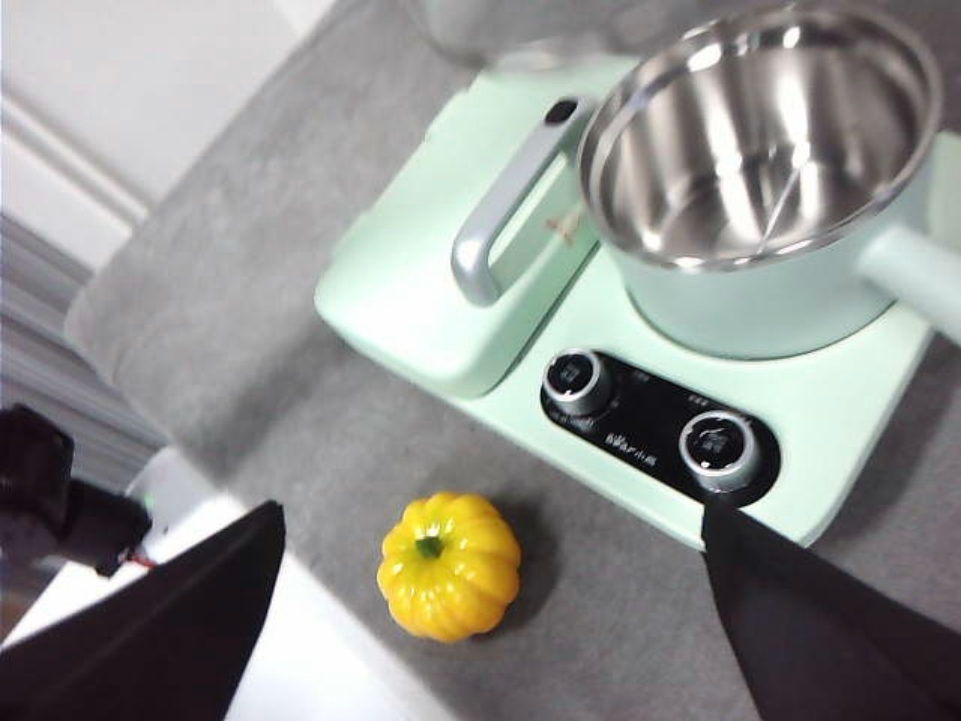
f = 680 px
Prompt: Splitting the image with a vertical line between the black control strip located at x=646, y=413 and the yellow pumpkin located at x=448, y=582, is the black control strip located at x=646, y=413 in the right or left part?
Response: Right.

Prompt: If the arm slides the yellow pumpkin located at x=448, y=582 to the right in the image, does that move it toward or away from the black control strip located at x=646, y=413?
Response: Toward.

